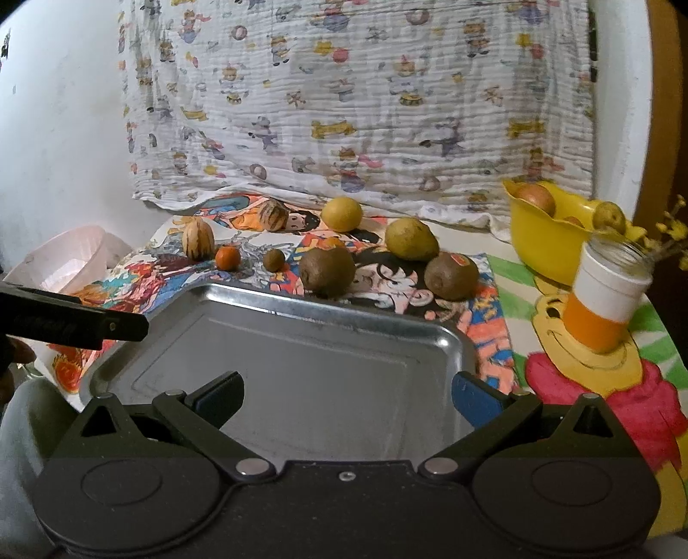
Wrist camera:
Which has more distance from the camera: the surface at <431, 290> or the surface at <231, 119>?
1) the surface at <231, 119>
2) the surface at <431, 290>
1)
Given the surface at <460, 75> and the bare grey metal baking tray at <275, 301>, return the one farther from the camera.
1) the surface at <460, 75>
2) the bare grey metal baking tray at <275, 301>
1)
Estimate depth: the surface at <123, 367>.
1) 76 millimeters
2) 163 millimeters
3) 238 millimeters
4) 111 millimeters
3)
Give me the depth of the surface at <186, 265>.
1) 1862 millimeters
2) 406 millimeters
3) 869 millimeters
2)
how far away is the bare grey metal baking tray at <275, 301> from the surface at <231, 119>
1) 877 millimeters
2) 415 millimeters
2)
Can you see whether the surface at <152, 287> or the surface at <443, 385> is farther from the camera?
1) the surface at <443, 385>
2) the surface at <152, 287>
2)
